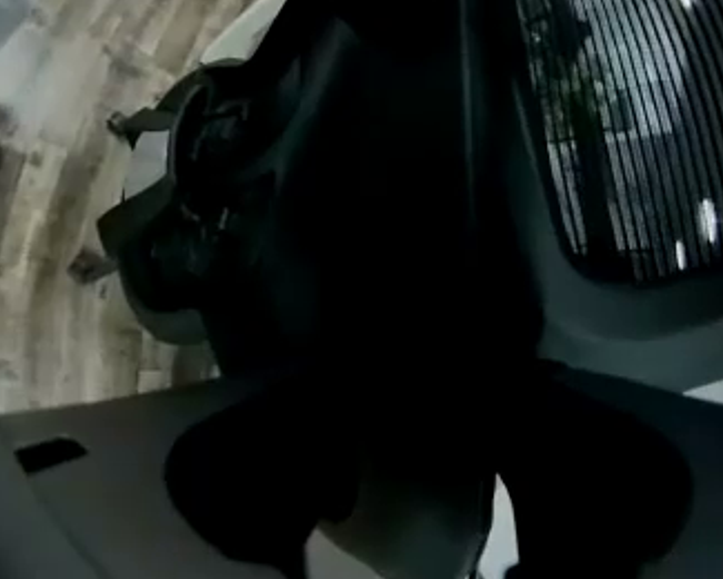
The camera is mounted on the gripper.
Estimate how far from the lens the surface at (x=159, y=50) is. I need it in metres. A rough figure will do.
Seen from the camera, the surface at (x=159, y=50) lies at a depth of 0.80 metres.
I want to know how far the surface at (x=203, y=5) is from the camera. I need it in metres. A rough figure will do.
Seen from the camera, the surface at (x=203, y=5) lies at a depth of 0.85 metres.
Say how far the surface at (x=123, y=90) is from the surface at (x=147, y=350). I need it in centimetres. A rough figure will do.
In the real scene, the surface at (x=123, y=90) and the surface at (x=147, y=350) are separated by 72 centimetres, point to point.
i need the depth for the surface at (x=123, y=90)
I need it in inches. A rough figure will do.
The surface at (x=123, y=90) lies at roughly 30 inches from the camera.
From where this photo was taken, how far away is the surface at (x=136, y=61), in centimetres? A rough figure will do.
Measured from the camera, the surface at (x=136, y=61) is 77 centimetres away.
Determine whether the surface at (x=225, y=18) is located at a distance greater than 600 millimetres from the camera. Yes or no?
Yes
